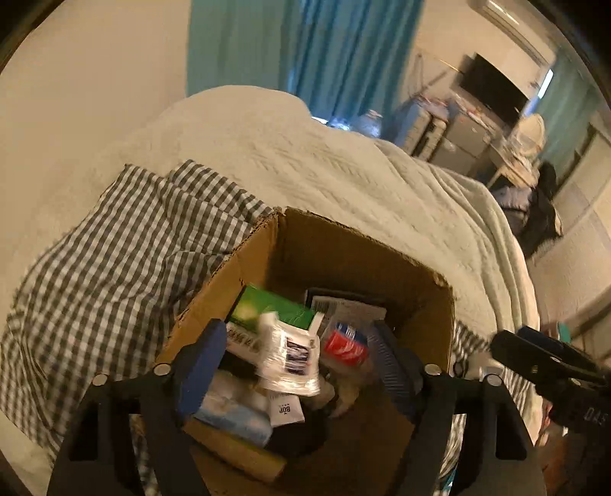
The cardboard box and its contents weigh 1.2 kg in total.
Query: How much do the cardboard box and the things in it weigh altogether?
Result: 1.2 kg
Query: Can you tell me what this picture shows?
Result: A robot gripper is poised over an open cardboard box of assorted small items on a cream-covered bed, with a black-and-white checked cloth beside it and a room with blue curtains behind.
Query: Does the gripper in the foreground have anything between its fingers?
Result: No, its fingers are apart and don't appear to be holding anything.
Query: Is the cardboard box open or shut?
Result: Open
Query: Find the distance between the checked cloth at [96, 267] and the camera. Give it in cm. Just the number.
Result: 21.9
